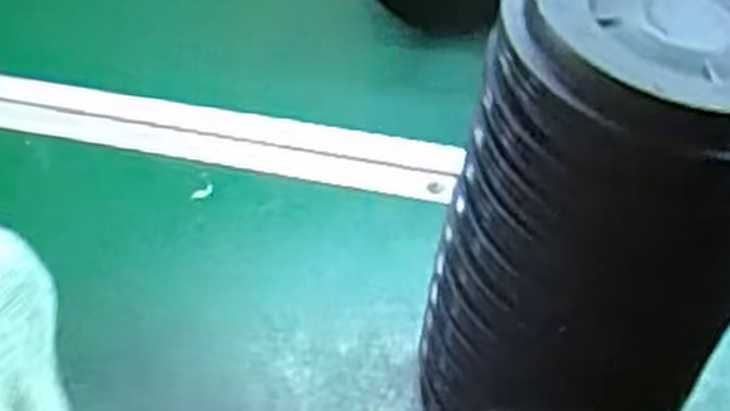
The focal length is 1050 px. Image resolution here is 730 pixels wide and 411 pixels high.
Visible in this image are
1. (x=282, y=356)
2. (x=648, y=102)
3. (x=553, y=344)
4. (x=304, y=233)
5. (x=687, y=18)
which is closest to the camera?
(x=648, y=102)

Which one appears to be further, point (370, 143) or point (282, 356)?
point (370, 143)

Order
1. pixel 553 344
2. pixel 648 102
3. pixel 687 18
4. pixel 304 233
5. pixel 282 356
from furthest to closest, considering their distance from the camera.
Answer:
pixel 304 233 → pixel 282 356 → pixel 553 344 → pixel 687 18 → pixel 648 102

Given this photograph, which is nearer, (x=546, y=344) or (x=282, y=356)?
(x=546, y=344)

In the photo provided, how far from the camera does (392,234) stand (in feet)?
1.91

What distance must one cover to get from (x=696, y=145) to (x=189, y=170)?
13.91 inches

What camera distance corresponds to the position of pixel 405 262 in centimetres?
56.5

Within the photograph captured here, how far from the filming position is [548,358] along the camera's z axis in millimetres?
406

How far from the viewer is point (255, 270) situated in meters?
0.58

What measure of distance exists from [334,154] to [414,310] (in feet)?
0.41

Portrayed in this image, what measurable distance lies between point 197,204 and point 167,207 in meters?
0.02

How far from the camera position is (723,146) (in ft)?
1.07

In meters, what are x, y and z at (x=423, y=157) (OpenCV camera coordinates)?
(0.034, -0.028, 0.616)

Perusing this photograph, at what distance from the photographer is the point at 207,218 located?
59.5cm

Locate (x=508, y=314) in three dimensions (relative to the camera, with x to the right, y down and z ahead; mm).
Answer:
(55, 42, 408)

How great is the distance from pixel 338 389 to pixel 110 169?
0.672 feet

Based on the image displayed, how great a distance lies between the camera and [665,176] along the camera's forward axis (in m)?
0.34

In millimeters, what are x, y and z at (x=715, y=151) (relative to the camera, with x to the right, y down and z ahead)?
(109, -17, 328)

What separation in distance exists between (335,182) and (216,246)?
82mm

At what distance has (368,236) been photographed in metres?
0.58

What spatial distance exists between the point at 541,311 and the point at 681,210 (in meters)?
0.07

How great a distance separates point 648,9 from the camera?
14.27 inches
